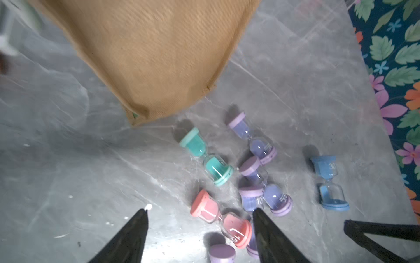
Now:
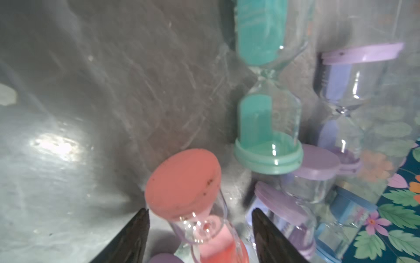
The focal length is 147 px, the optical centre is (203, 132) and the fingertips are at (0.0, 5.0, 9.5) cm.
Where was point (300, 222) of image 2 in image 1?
[261, 194]
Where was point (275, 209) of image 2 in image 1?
[243, 195]
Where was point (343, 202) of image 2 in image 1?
[317, 165]
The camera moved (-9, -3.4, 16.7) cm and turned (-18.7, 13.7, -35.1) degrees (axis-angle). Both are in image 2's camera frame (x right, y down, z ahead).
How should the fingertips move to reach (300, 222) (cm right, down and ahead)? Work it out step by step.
Match in image 1: (261, 194)
Lens distortion: small
Without the rotation = (261, 194) rotated by (18.7, -13.7, 35.1) degrees = (195, 153)
Shift in x = 195 - 300 = -105 px
Pixels from centre = 195 - 203 = -8 px
Depth = (focal length * move right - pixels from centre * move ahead) / shift = (147 * (-9) - (-8) * 16.7) / (-105) = (-1323 - (-133.6)) / (-105) = -1189.4 / (-105) = 11.3 cm
Right of the camera ~ 7.5 cm
Down from the camera ~ 6.5 cm
Offset = (right, down, depth) - fingertips = (7.5, 6.5, 11.3) - (0.0, 5.0, 9.5) = (7.5, 1.5, 1.8) cm
Between the fingers? no
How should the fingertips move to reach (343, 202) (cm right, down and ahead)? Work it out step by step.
Match in image 1: (317, 165)
Lens distortion: small
Without the rotation = (317, 165) rotated by (18.7, -13.7, 35.1) degrees = (246, 157)
Shift in x = 246 - 343 = -97 px
Pixels from centre = 246 - 203 = 43 px
Depth = (focal length * move right - pixels from centre * move ahead) / shift = (147 * (-9) - 43 * 16.7) / (-97) = (-1323 - 718.1) / (-97) = -2041.1 / (-97) = 21.0 cm
Right of the camera ~ 20.1 cm
Down from the camera ~ 9.4 cm
Offset = (right, down, depth) - fingertips = (20.1, 9.4, 21.0) - (0.0, 5.0, 9.5) = (20.1, 4.4, 11.5) cm
Between the fingers? no
